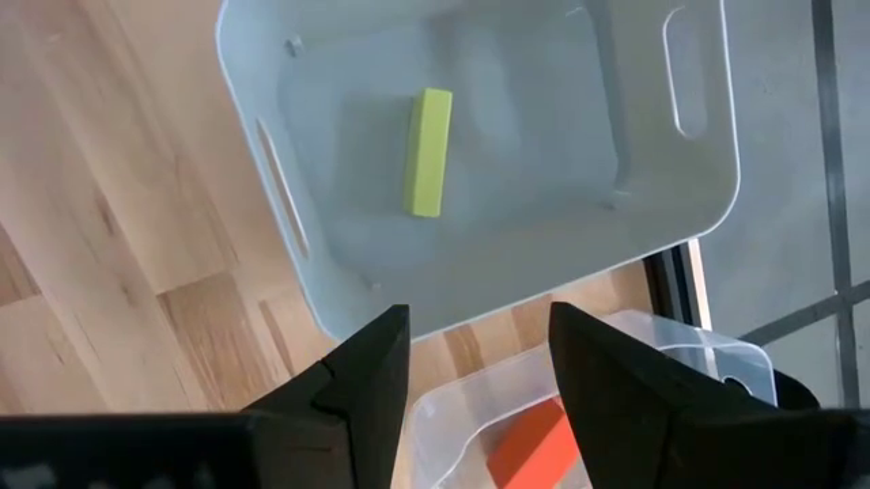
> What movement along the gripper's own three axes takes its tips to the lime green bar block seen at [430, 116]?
left by 1.7cm; up by 4.0cm; forward by 12.7cm
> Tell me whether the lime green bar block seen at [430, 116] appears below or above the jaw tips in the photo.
above
